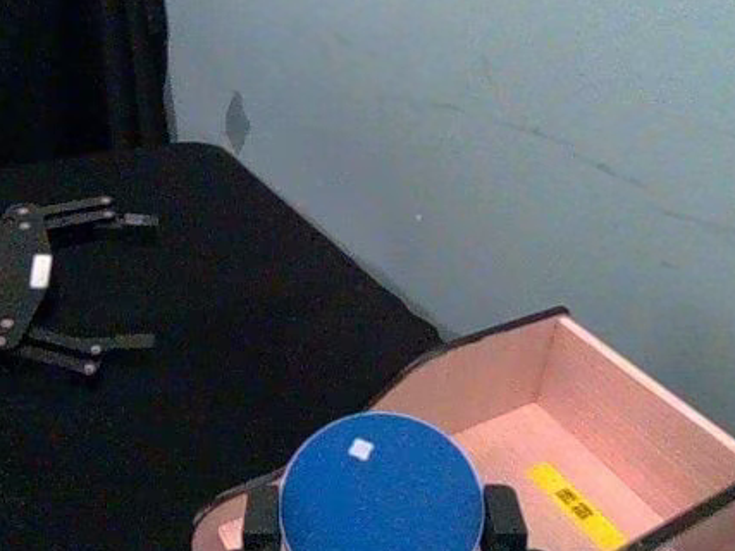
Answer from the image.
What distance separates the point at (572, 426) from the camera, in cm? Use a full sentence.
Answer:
The range from the camera to the point at (572, 426) is 32.8 centimetres.
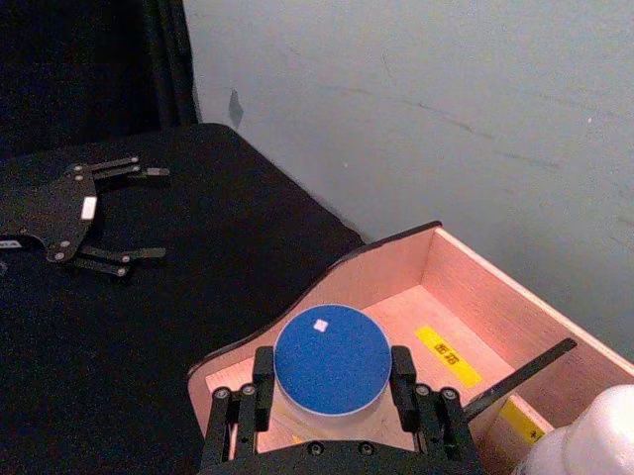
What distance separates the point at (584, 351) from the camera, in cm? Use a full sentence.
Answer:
The range from the camera to the point at (584, 351) is 19.8 centimetres.
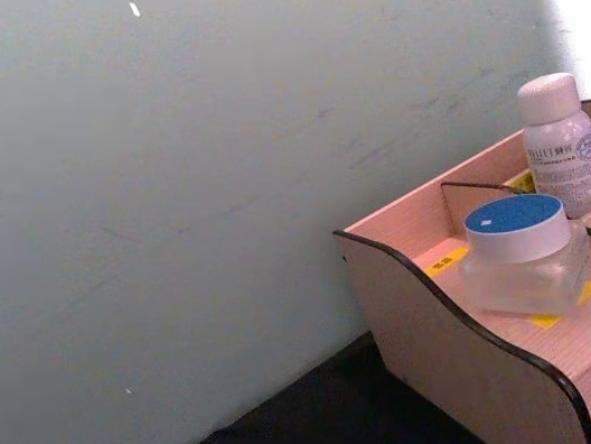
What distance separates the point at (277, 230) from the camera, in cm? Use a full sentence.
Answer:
The range from the camera to the point at (277, 230) is 46.8 centimetres.
